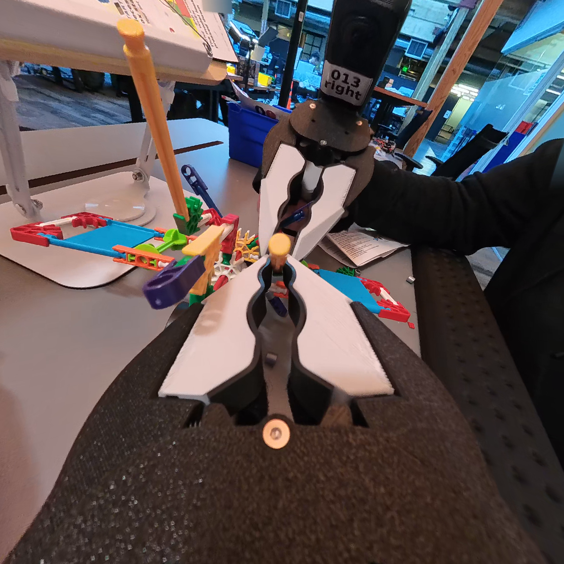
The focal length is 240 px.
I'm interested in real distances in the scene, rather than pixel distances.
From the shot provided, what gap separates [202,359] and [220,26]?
41.7 cm

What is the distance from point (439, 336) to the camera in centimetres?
25.4

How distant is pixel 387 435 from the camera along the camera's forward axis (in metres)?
0.054

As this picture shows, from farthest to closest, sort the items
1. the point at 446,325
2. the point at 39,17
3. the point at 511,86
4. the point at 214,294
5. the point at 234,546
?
the point at 511,86
the point at 446,325
the point at 39,17
the point at 214,294
the point at 234,546

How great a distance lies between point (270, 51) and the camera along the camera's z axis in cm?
466.3

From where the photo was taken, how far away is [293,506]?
0.136ft

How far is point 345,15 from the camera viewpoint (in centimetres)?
14.5

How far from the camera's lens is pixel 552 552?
0.453 feet

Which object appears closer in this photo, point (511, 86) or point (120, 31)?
point (120, 31)

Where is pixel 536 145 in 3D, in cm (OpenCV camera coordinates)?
(321.7, -172.3, 299.4)

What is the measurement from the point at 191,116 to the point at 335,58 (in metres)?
3.233

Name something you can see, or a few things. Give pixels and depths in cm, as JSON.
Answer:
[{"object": "yellow rod", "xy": [279, 245], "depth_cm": 11.5}, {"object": "leaflet", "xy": [360, 247], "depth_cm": 35.9}, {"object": "book", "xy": [107, 27], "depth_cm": 16.1}, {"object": "white stand", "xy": [88, 267], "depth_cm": 22.4}]

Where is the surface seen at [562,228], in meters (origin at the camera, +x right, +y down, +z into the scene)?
(0.318, -0.060, 0.269)

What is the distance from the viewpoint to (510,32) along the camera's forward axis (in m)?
4.520

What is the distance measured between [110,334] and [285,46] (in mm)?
6740

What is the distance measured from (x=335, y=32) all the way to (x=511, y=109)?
5.902 m

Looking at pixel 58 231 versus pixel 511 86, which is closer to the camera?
pixel 58 231

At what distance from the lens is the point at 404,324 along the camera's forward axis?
283 millimetres
